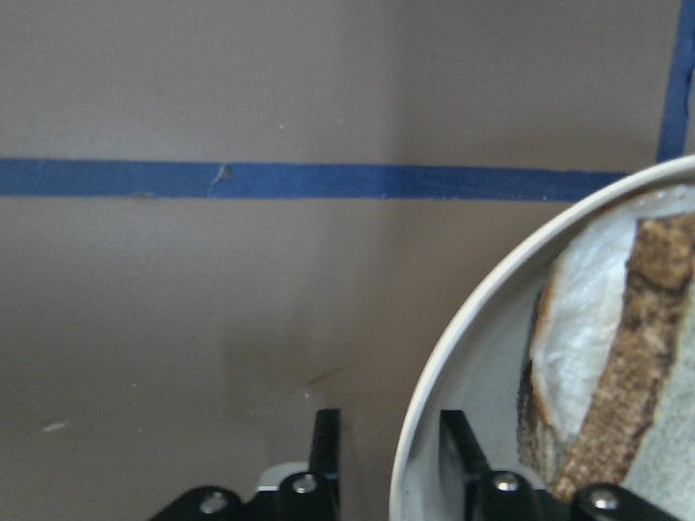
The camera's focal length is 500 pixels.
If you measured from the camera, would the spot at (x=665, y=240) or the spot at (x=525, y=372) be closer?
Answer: the spot at (x=665, y=240)
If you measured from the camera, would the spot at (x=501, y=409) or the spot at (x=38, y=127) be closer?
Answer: the spot at (x=38, y=127)
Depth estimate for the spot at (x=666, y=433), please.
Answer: 14.4 cm
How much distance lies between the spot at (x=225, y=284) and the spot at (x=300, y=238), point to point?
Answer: 2.6 cm
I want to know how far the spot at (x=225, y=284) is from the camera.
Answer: 14.7 cm
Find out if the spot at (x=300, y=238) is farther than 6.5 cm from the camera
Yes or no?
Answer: yes
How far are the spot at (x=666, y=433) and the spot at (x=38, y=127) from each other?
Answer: 19.2 cm
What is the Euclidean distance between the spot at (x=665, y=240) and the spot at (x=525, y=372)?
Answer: 5.4 cm
